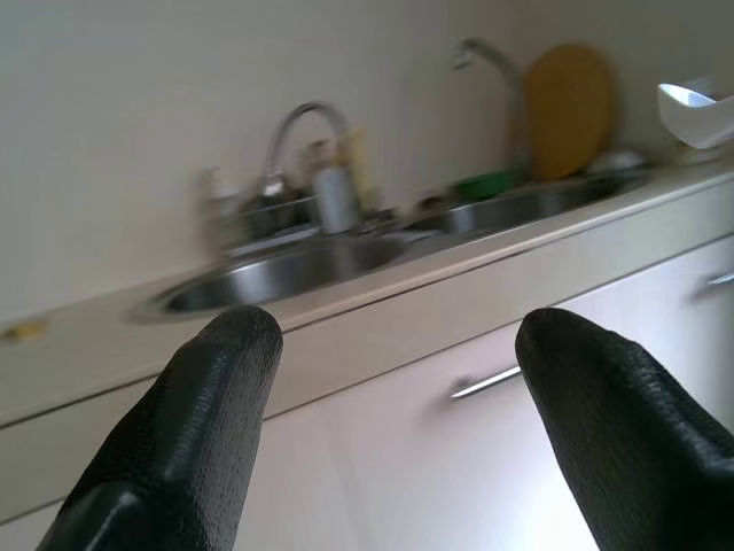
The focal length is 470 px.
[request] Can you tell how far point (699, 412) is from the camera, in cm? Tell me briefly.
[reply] Estimated at 6.0 centimetres.
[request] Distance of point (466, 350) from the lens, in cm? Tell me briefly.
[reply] The camera is 49.2 centimetres from point (466, 350).
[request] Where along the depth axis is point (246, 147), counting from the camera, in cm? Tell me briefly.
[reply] Depth: 92.3 centimetres.
